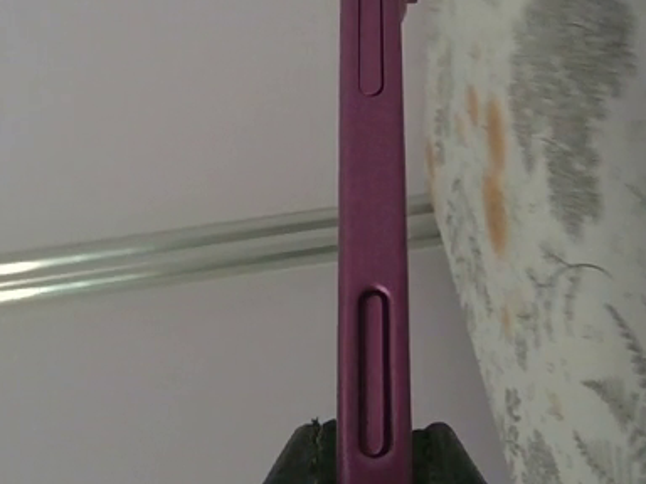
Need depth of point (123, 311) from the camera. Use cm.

54.5

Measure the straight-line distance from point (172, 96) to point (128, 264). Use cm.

15.3

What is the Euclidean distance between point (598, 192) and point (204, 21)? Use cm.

28.9

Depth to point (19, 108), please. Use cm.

45.9

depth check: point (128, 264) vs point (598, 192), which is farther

point (128, 264)

